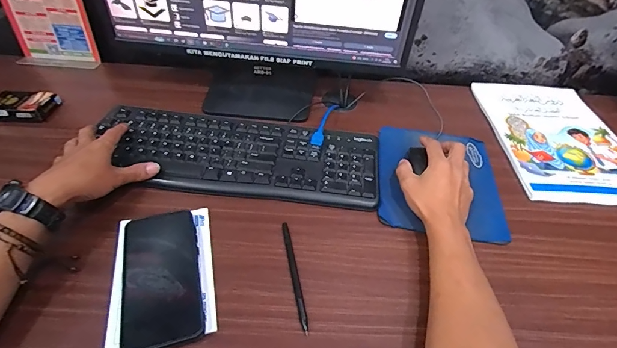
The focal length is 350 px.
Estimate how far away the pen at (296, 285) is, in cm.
41.0
